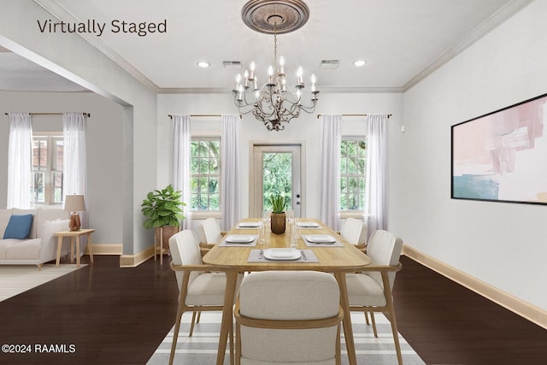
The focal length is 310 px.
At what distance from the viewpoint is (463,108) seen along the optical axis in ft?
12.6

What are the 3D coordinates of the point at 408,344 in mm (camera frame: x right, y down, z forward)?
(1044, 1251, 2393)

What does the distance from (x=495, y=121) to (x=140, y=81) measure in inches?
189

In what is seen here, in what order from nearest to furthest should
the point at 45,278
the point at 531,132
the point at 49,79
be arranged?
the point at 531,132, the point at 45,278, the point at 49,79

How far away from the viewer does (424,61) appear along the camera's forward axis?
4266 mm

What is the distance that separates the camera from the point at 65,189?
5.34m

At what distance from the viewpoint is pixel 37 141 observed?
5.66 metres

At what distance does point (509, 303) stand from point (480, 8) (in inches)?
113

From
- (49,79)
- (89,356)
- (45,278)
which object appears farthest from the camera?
(49,79)

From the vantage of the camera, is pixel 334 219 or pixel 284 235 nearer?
pixel 284 235

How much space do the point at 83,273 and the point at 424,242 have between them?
16.4 feet

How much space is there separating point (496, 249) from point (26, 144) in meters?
7.10

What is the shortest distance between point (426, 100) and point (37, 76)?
6051mm

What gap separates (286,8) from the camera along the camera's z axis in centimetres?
280

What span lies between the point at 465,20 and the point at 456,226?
2.39m

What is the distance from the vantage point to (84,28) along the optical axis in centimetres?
329

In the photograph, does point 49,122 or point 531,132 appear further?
point 49,122

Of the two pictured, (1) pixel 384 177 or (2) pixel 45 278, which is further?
(1) pixel 384 177

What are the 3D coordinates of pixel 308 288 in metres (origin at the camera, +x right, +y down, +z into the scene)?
(0.15, 0.46, 1.35)

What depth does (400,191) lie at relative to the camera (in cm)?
547

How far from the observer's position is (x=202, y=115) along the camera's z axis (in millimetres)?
5492

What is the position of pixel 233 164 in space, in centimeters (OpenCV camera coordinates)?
(-69, -31, 540)

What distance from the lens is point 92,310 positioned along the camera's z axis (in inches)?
120
